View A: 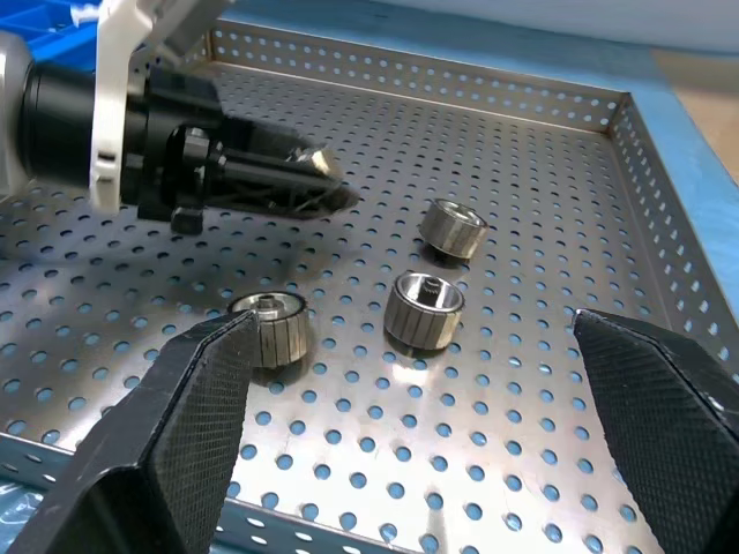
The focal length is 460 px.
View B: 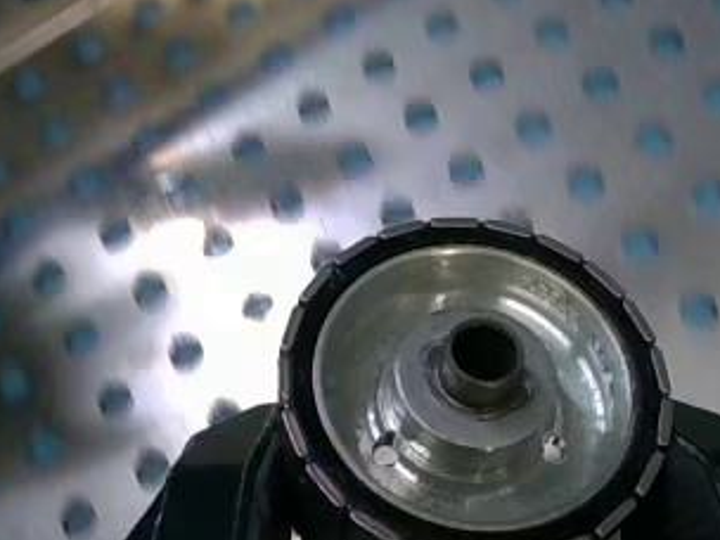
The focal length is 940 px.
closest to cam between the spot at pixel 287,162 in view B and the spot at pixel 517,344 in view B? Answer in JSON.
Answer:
{"answer": "spot at pixel 517,344 in view B"}
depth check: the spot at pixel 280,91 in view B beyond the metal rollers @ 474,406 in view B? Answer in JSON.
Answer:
{"answer": true}
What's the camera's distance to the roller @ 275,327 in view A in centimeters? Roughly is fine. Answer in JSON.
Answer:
{"answer_cm": 19}
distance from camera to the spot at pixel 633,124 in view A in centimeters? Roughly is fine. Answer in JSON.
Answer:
{"answer_cm": 39}
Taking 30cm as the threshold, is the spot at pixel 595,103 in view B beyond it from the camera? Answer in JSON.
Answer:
{"answer": false}
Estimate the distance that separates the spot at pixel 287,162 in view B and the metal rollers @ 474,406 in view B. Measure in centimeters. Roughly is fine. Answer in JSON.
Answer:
{"answer_cm": 10}
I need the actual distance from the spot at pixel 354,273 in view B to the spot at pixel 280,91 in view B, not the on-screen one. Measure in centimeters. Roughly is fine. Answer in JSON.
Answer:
{"answer_cm": 10}
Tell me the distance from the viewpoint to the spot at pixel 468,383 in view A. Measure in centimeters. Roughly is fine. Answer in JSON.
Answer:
{"answer_cm": 22}
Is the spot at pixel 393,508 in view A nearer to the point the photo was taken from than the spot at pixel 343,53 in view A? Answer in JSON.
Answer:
{"answer": true}
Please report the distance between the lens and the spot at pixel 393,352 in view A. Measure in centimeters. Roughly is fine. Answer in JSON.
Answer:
{"answer_cm": 22}
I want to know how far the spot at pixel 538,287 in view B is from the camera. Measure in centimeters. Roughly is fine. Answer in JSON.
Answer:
{"answer_cm": 9}
